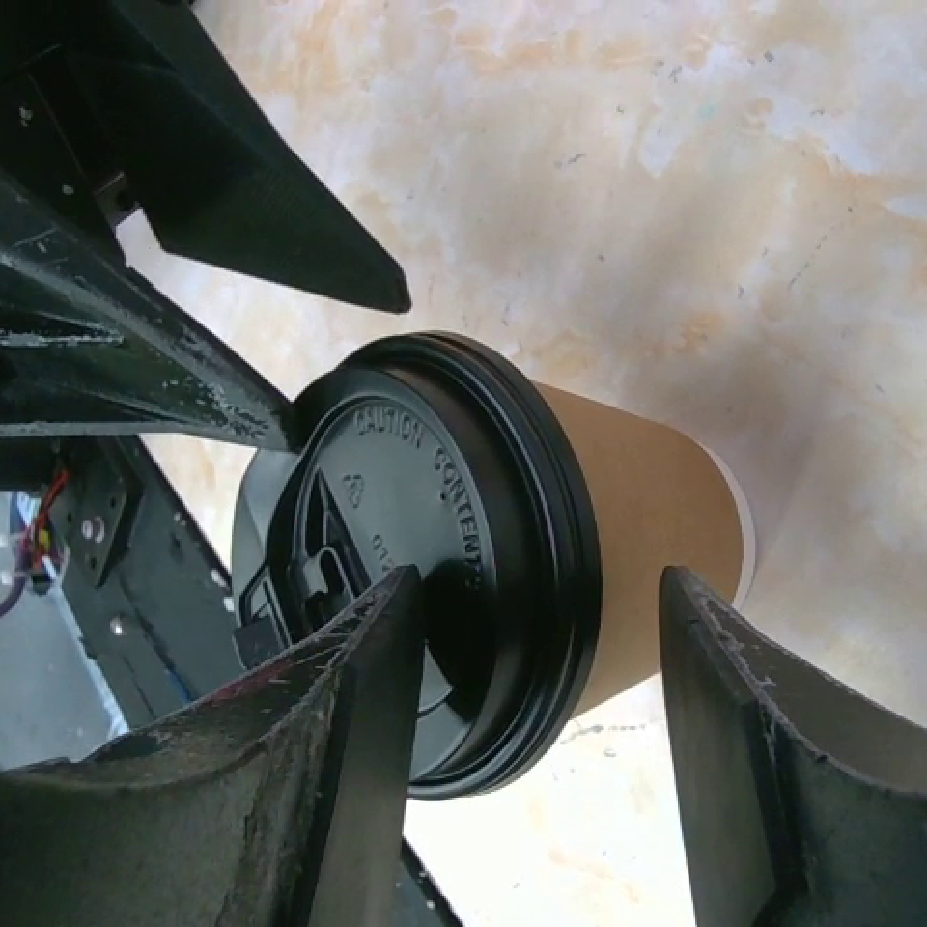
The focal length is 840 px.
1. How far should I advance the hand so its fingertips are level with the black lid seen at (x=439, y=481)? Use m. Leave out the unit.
0.009
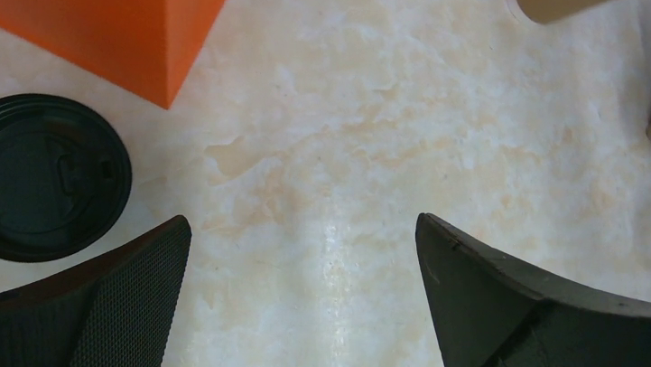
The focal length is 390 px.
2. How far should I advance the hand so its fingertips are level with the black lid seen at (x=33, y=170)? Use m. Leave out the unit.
0.062
